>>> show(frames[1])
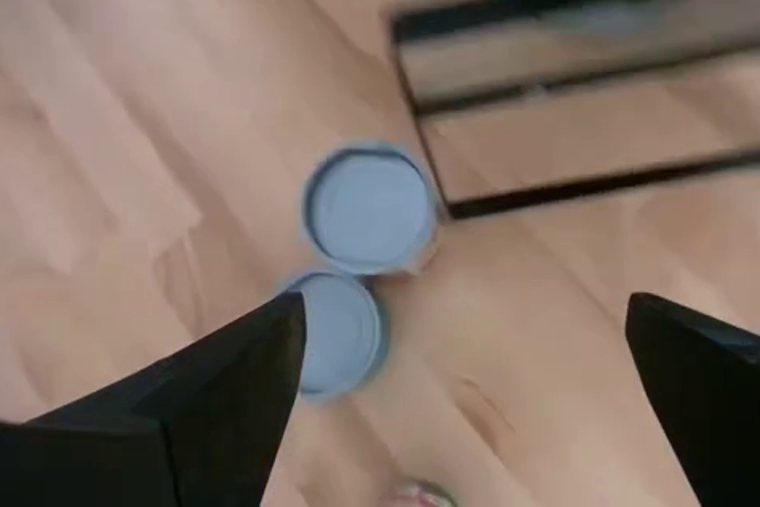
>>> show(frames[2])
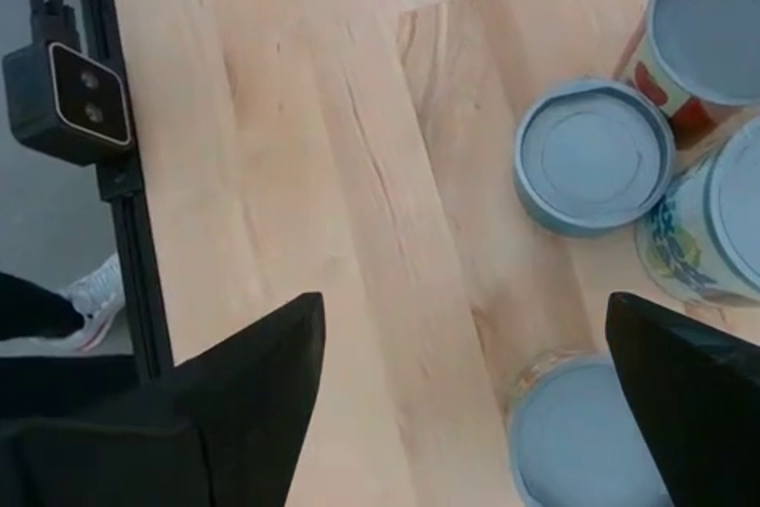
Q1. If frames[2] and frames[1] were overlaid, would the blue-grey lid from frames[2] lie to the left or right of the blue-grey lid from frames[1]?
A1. Right

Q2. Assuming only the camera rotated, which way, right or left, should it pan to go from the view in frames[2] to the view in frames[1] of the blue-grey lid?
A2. Right

